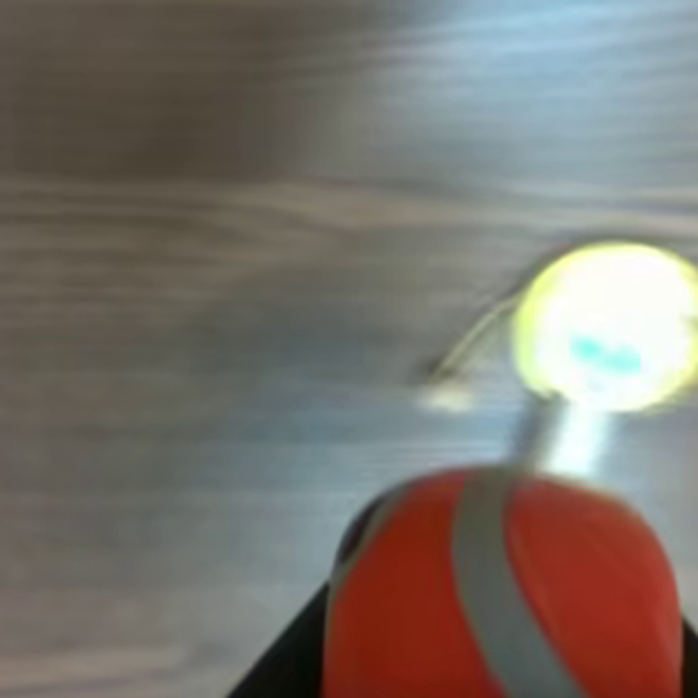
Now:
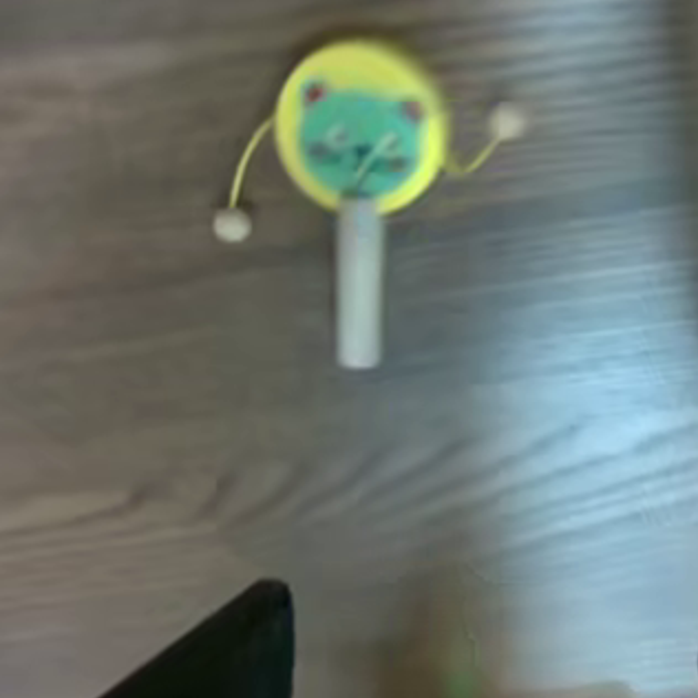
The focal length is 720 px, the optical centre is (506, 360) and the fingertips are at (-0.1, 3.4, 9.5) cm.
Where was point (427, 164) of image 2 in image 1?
[675, 372]
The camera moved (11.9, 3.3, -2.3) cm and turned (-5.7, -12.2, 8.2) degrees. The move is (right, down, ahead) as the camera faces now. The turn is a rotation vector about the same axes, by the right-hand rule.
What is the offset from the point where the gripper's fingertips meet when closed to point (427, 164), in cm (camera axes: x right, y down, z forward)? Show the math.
Same point in image 1: (675, 372)
Lens distortion: small
With the camera's turn undone = (675, 372) rotated by (5.7, 12.2, -8.2) degrees = (844, 260)
Disparity in x = 844 − 427 = 417 px
Pixels from centre = 844 − 506 = 338 px
Depth = (focal length × move right − pixels from centre × move ahead) ÷ disparity = (720 × 11.9 − 338 × (-2.3)) ÷ 417 = (8568 − (-777.4)) ÷ 417 = 9345.4 ÷ 417 = 22.4 cm
Right of the camera = (x − centre x) × depth ÷ focal length = (427 − 506) × 22.4 ÷ 720 = -2.5 cm
Down from the camera = (y − centre y) × depth ÷ focal length = (164 − 360) × 22.4 ÷ 720 = -6.1 cm
Offset = (right, down, depth) − fingertips = (-2.5, -6.1, 22.4) − (-0.1, 3.4, 9.5) = (-2.4, -9.5, 12.9) cm
Would closing now pinch that exact spot? no
